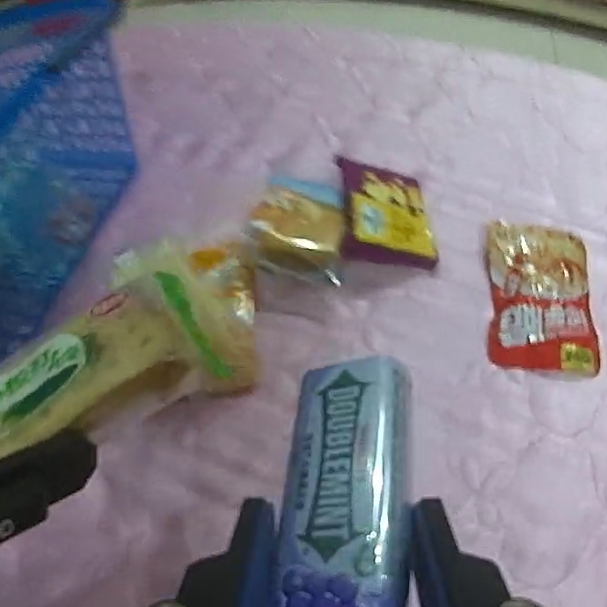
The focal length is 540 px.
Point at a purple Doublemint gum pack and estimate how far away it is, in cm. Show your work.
Location: (348, 508)
Edge pixels: (279, 515), (410, 522)
Size in pixels = sqrt((410 - 279)**2 + (522 - 515)**2) = 131 px
Actual size ~ 2.8 cm
Depth = focal length * actual size / size in pixels = 540 * 2.8 / 131 = 11.5 cm
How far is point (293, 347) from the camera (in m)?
0.268
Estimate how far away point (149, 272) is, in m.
0.154
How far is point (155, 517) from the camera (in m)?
0.229
